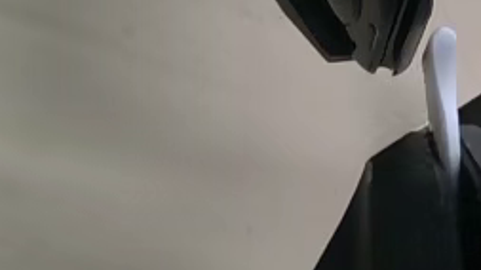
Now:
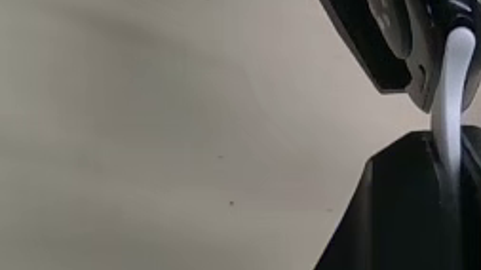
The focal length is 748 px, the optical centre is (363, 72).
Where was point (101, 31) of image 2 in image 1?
[27, 61]
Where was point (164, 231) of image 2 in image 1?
[87, 253]
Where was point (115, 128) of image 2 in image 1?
[39, 155]
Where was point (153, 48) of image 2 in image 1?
[77, 77]
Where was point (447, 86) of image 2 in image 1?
moved
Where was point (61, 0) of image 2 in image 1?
out of view
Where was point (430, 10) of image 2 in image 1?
moved
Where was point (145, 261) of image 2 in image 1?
out of view
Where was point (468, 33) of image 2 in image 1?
moved
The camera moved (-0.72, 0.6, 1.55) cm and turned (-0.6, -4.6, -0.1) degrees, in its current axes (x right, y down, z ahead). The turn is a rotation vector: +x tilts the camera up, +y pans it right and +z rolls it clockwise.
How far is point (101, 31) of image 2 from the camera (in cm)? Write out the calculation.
Match in image 1: (27, 61)
Lens distortion: small
Corrected for the turn = (27, 61) rotated by (0.6, 4.6, 0.1) degrees = (97, 53)
Parallax in y = 53 - 31 = 22 px
Pixels from centre = 53 - 72 = -19 px
Depth = (focal length × move down - pixels from centre × move ahead) / parallax = (748 × 0.6 - (-19) × 1.55) / 22 = (448.8 - (-29.45)) / 22 = 478.25 / 22 = 21.7 cm
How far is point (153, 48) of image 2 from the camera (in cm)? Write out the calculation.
Match in image 1: (77, 77)
Lens distortion: small
Corrected for the turn = (77, 77) rotated by (0.6, 4.6, 0.1) degrees = (144, 69)
Parallax in y = 69 - 48 = 21 px
Pixels from centre = 69 - 72 = -3 px
Depth = (focal length × move down - pixels from centre × move ahead) / parallax = (748 × 0.6 - (-3) × 1.55) / 21 = (448.8 - (-4.65)) / 21 = 453.45 / 21 = 21.6 cm
